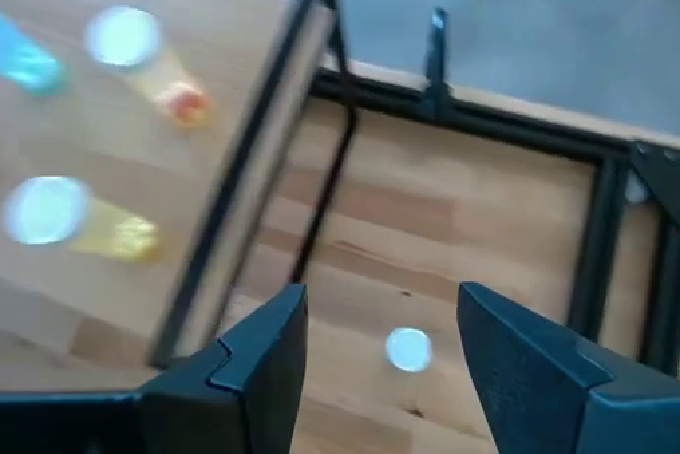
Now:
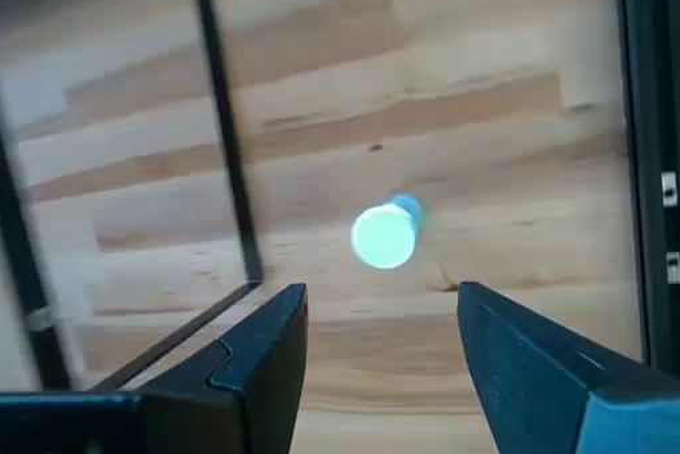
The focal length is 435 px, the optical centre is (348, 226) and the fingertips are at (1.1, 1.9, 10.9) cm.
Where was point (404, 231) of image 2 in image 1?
[427, 351]
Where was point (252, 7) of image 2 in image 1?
[368, 172]
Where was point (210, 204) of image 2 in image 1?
[271, 275]
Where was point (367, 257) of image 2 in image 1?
[394, 356]
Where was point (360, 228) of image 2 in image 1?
[395, 335]
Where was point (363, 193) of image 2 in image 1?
[385, 318]
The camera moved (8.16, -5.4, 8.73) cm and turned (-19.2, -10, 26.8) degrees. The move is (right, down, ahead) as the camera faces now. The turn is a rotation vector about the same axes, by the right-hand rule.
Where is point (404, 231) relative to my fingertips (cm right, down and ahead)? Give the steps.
In image 1: (427, 351)
Lens distortion: small
Corrected for the turn = (427, 351) rotated by (19.2, 10, -26.8) degrees = (520, 141)
Disparity in x = 520 - 404 = 116 px
Pixels from centre = 520 - 348 = 172 px
Depth = (focal length × move right - pixels from centre × move ahead) / disparity = (435 × 8.16 - 172 × 8.73) / 116 = (3549.6 - 1501.56) / 116 = 2048.04 / 116 = 17.7 cm
Right of the camera = (x - centre x) × depth / focal length = (404 - 348) × 17.7 / 435 = 2.3 cm
Down from the camera = (y - centre y) × depth / focal length = (231 - 226) × 17.7 / 435 = 0.2 cm
From the fingertips = (right, down, depth) - fingertips = (2.3, 0.2, 17.7) - (1.1, 1.9, 10.9) = (1.2, -1.7, 6.8) cm
Is that point where the fingertips would close? no
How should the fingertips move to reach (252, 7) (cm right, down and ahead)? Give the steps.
In image 1: (368, 172)
Lens distortion: small
Corrected for the turn = (368, 172) rotated by (19.2, 10, -26.8) degrees = (383, -9)
Disparity in x = 383 - 252 = 131 px
Pixels from centre = 383 - 348 = 35 px
Depth = (focal length × move right - pixels from centre × move ahead) / disparity = (435 × 8.16 - 35 × 8.73) / 131 = (3549.6 - 305.55) / 131 = 3244.05 / 131 = 24.8 cm
Right of the camera = (x - centre x) × depth / focal length = (252 - 348) × 24.8 / 435 = -5.5 cm
Down from the camera = (y - centre y) × depth / focal length = (7 - 226) × 24.8 / 435 = -12.5 cm
From the fingertips = (right, down, depth) - fingertips = (-5.5, -12.5, 24.8) - (1.1, 1.9, 10.9) = (-6.6, -14.4, 13.9) cm
Is that point where the fingertips would close? no
